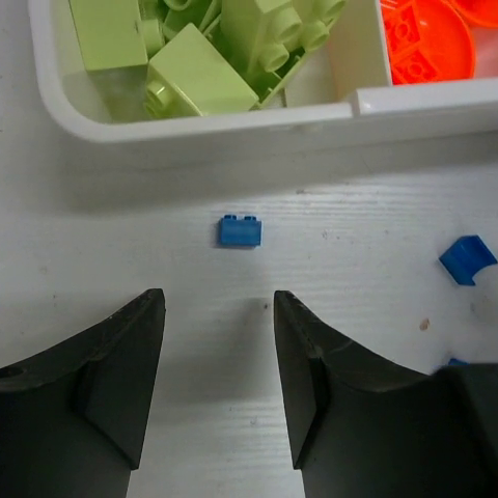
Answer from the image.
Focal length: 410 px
> From the camera's view, a person staring at the blue lego at pixel (469, 256) hears 'look at the lime green brick at pixel (192, 82)'. Which way do they turn, right or left? Answer in JSON.
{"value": "left"}
> If a detector's box for the lime green brick at pixel (192, 82) landed squarely on the blue lego at pixel (469, 256), is the box displaced to the right or left of where it belongs? Answer in JSON.
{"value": "right"}
> After rotating the image 180 degrees, would the blue lego at pixel (469, 256) be shown lower than the lime green brick at pixel (192, 82)? Answer in JSON.
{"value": "no"}
